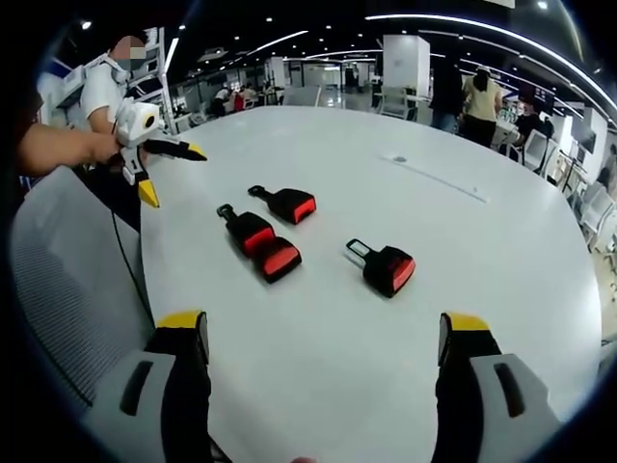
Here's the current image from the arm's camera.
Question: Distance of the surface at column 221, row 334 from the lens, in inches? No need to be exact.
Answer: ~7 inches

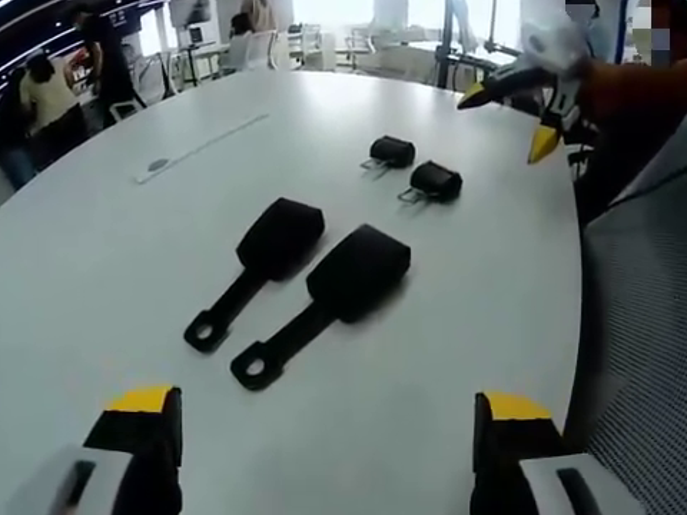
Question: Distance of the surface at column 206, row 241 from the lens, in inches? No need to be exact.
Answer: ~11 inches

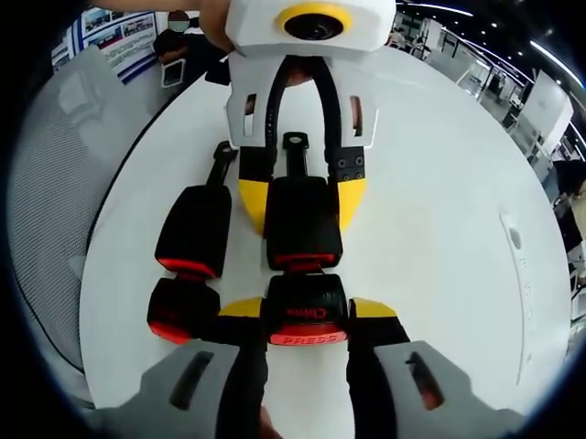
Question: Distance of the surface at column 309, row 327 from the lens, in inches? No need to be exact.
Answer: ~4 inches

